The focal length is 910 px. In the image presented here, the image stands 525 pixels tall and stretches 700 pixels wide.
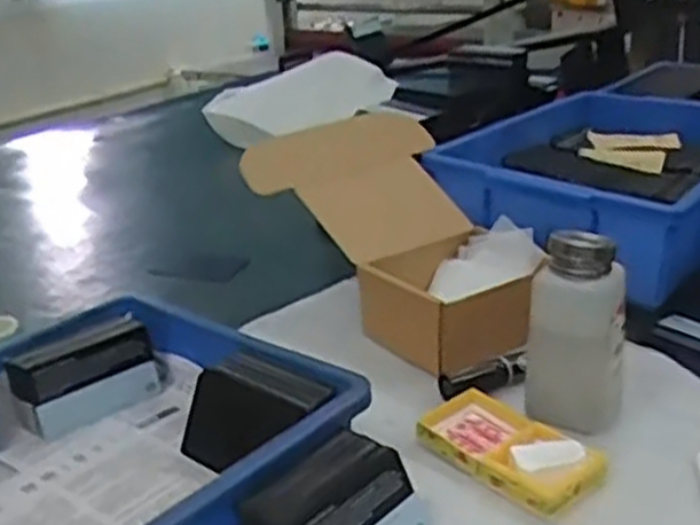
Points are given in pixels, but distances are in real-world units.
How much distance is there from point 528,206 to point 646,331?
0.139m

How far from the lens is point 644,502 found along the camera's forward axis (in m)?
0.515

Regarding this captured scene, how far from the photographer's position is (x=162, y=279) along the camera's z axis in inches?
33.29

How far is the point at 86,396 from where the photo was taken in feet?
2.080

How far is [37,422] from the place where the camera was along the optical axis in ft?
2.007

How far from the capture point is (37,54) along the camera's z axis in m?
2.105

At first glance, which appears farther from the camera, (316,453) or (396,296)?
(396,296)

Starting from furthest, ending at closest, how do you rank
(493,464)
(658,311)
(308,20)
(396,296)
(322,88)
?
1. (308,20)
2. (322,88)
3. (658,311)
4. (396,296)
5. (493,464)

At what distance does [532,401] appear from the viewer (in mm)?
583

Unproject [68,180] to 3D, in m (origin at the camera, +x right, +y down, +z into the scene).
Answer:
(-0.645, -0.188, 2.100)

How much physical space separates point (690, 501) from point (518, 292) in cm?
20.1

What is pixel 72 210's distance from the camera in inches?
82.72

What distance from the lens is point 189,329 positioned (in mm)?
627

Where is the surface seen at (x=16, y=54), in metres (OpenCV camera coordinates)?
(-0.750, -0.468, 2.069)

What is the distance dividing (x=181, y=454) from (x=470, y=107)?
66.3 centimetres

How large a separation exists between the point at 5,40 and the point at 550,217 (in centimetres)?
165.1

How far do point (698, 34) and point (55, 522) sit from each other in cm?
243.8

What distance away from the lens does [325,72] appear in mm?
1233

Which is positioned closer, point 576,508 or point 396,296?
point 576,508

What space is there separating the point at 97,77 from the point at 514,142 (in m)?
1.490

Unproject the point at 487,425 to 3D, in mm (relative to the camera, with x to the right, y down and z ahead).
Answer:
(88, 105, 580)

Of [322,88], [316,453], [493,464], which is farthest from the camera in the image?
[322,88]
